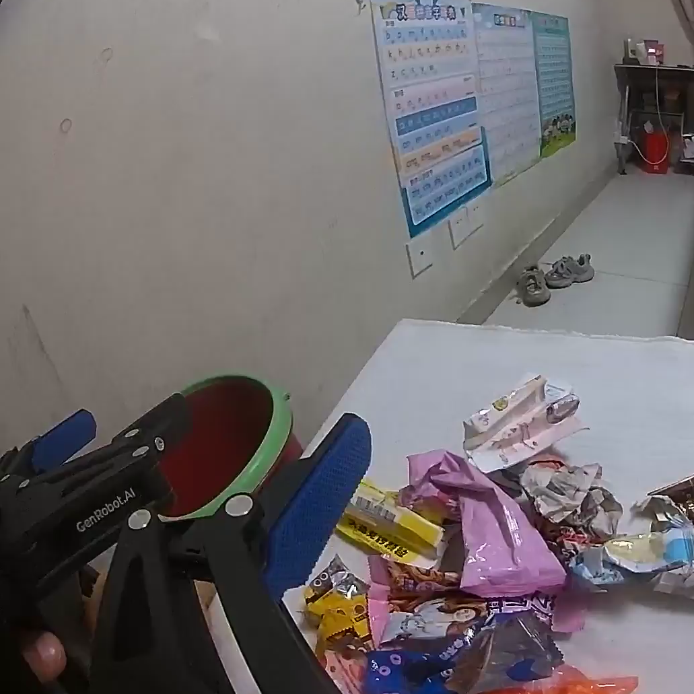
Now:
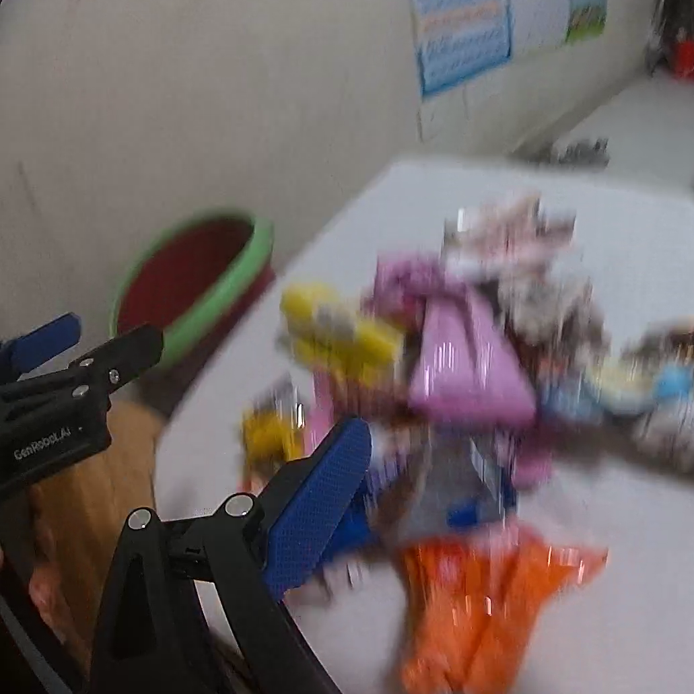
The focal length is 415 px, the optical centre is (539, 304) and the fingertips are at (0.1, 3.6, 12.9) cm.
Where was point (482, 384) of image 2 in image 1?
[519, 564]
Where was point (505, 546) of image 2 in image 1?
[554, 686]
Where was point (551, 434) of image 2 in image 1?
[580, 594]
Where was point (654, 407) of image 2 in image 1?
[665, 565]
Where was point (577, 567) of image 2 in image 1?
out of view
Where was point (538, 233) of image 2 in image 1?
[549, 417]
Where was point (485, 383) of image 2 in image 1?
[522, 563]
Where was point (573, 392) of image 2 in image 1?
[597, 563]
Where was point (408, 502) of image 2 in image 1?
[476, 668]
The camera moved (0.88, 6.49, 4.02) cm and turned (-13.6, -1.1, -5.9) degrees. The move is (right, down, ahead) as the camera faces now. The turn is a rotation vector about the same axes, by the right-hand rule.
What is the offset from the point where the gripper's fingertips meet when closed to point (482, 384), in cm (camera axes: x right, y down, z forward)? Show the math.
Match in image 1: (519, 564)
Lens distortion: too large to triangulate
Depth by eye: about 21.8 cm
Right of the camera = (x - centre x) * depth / focal length = (482 - 539) * 21.8 / 415 = -3.0 cm
Down from the camera = (y - centre y) * depth / focal length = (384 - 304) * 21.8 / 415 = 4.2 cm
Offset = (right, down, depth) - fingertips = (-3.0, 4.2, 21.8) - (0.1, 3.6, 12.9) = (-3.1, 0.6, 8.9) cm
Would closing now pinch that exact spot? no
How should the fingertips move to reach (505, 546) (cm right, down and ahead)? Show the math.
Match in image 1: (554, 686)
Lens distortion: too large to triangulate
Depth by eye: about 19.1 cm
Right of the camera: about -1.8 cm
Down from the camera: about 12.7 cm
Offset = (right, down, depth) - fingertips = (-1.8, 12.7, 19.1) - (0.1, 3.6, 12.9) = (-1.9, 9.1, 6.2) cm
Would closing now pinch that exact spot? no
